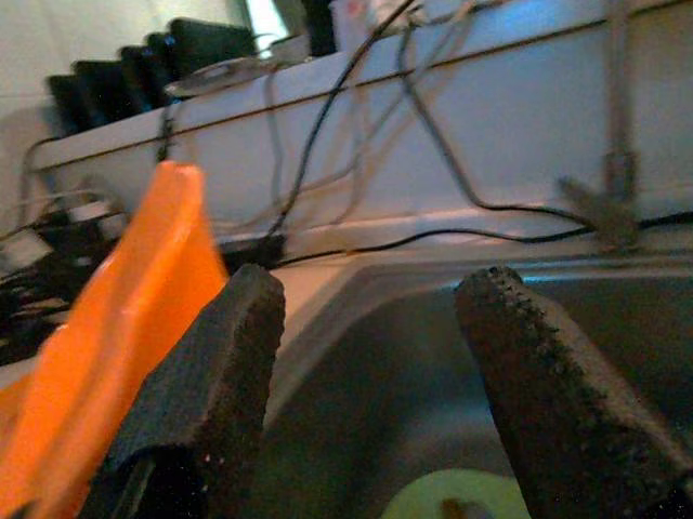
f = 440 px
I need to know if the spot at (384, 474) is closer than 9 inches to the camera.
no
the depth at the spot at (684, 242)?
15.0 inches.
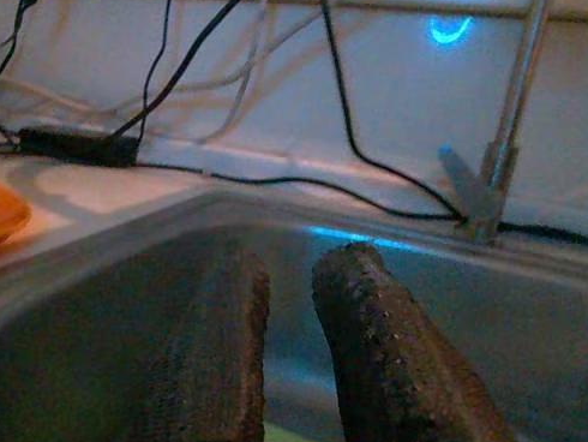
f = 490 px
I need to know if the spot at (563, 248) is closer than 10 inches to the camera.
no
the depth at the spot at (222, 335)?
2.6 inches.
